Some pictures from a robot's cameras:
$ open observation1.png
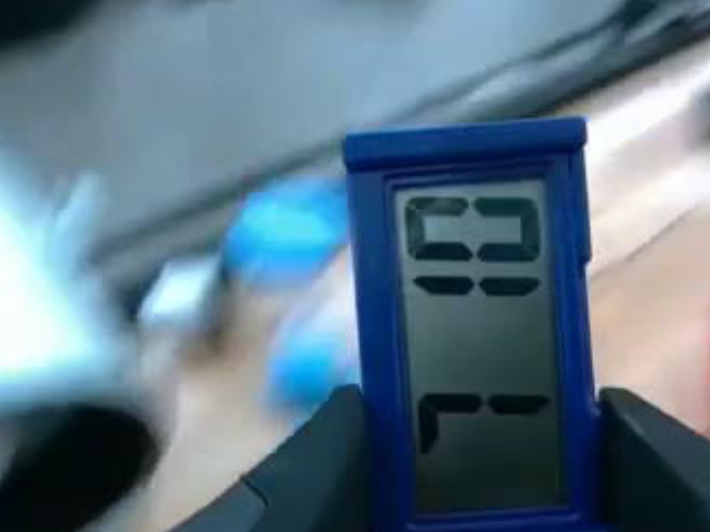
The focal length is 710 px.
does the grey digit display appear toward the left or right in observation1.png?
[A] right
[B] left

A

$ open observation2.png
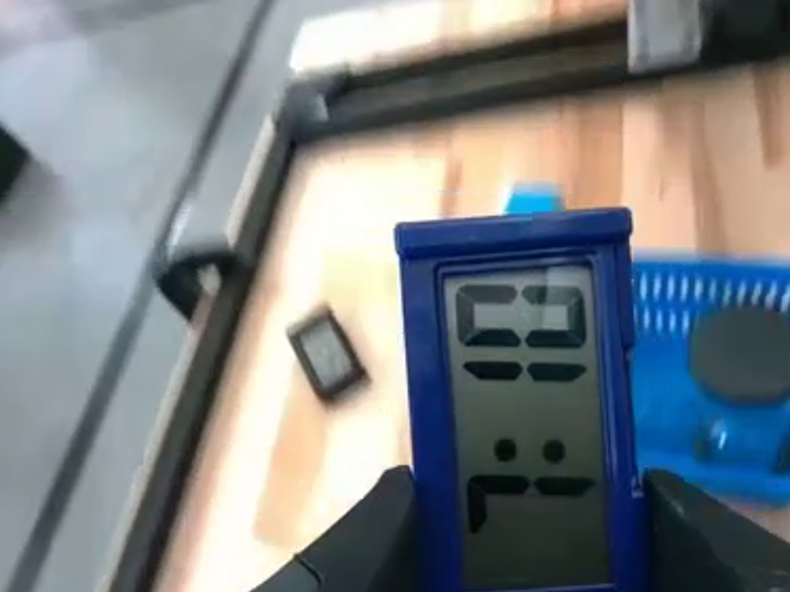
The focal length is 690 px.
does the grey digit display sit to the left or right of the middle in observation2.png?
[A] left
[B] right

B

